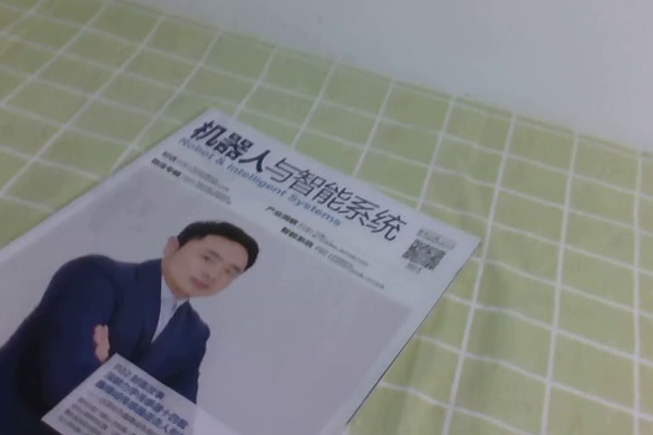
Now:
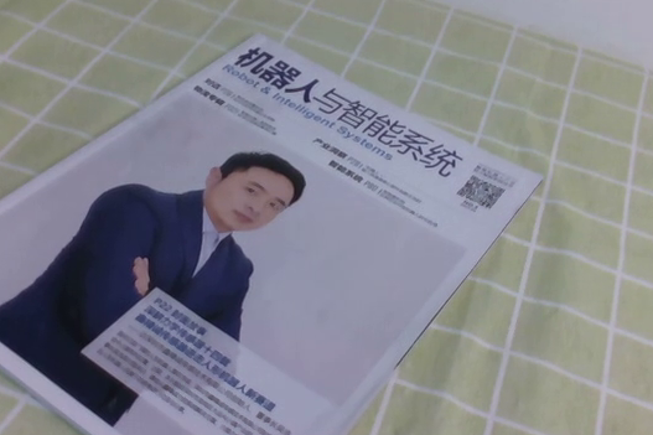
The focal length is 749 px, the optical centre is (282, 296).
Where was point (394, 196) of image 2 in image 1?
[343, 260]
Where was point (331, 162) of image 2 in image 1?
[283, 229]
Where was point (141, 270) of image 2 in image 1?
[102, 337]
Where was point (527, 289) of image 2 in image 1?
[468, 346]
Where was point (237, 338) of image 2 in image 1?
[194, 401]
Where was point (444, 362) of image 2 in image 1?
[391, 418]
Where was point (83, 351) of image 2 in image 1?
[44, 418]
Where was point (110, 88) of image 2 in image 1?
[71, 162]
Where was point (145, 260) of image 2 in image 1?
[105, 328]
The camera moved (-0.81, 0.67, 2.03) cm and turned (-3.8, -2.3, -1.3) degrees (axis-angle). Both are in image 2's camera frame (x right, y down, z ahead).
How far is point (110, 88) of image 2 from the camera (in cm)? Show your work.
Same point in image 1: (71, 162)
Lens distortion: small
Without the rotation = (71, 162) rotated by (3.8, 2.3, 1.3) degrees = (104, 107)
Disparity in y = 107 - 88 = 19 px
Pixels from centre = 107 - 296 = -189 px
Depth = (focal length * move down - pixels from centre * move ahead) / disparity = (749 * 0.67 - (-189) * 2.03) / 19 = (501.83 - (-383.67)) / 19 = 885.5 / 19 = 46.6 cm
